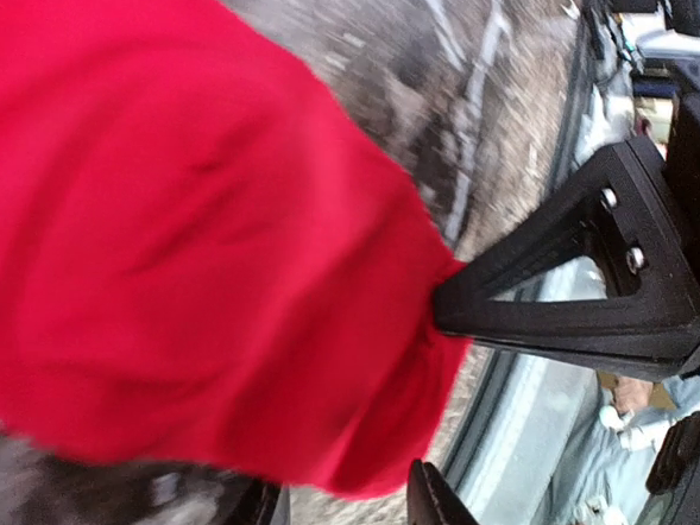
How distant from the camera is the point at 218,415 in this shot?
0.07 m

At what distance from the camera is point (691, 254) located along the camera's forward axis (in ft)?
0.27

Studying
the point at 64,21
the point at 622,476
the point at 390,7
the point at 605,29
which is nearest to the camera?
the point at 64,21

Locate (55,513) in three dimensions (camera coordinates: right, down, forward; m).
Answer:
(-0.055, 0.048, 0.053)

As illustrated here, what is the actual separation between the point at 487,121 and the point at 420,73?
5.0 centimetres

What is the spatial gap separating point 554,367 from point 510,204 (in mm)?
203

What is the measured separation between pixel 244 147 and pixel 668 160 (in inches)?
4.39

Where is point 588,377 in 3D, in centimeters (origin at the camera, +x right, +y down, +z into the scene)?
(38.3, 18.2, 56.0)

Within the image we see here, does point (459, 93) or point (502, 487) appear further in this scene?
point (502, 487)

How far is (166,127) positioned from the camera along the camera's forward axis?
5.3 centimetres

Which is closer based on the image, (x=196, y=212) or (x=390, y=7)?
(x=196, y=212)

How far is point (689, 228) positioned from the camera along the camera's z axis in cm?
8.3

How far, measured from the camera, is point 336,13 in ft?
0.28

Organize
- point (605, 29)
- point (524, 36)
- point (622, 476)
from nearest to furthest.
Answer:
point (524, 36) < point (605, 29) < point (622, 476)

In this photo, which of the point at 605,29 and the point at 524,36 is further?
the point at 605,29

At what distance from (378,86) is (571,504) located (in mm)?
1004

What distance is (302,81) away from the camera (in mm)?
73

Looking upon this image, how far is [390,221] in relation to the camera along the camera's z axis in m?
0.10

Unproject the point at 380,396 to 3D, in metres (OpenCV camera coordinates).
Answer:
(0.009, 0.038, 0.113)

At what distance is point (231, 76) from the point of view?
2.31 inches

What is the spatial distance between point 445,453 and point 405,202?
5.08 inches

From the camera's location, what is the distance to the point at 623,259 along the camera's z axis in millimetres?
110

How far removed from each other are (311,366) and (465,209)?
84 mm
